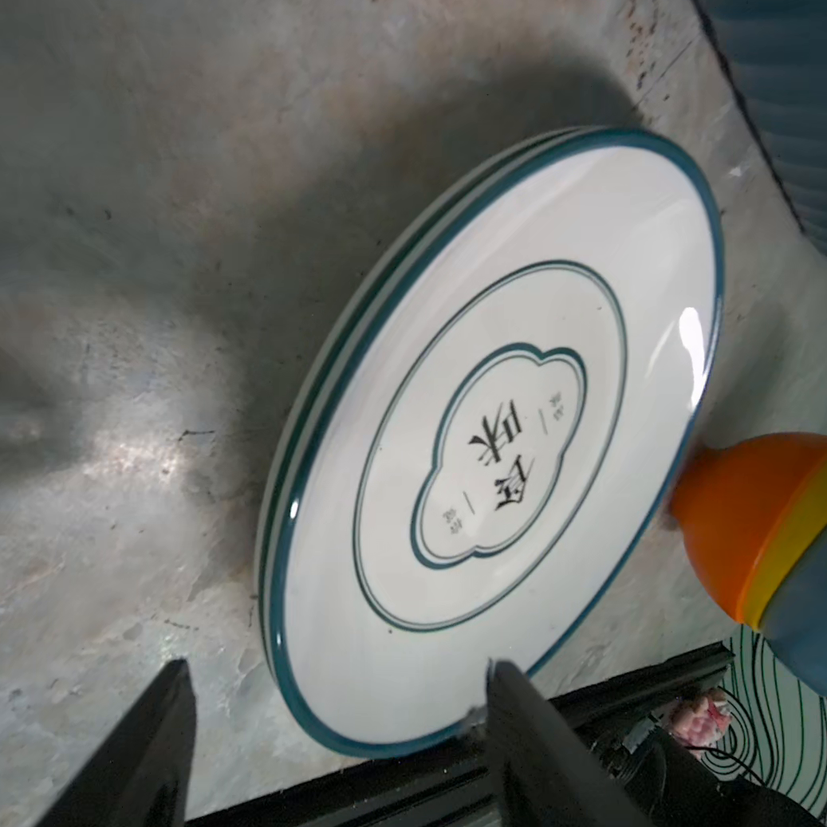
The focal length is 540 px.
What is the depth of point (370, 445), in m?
0.148
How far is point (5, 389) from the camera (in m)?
0.104
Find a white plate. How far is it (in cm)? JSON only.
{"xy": [490, 419], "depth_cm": 17.7}
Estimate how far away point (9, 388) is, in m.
0.104
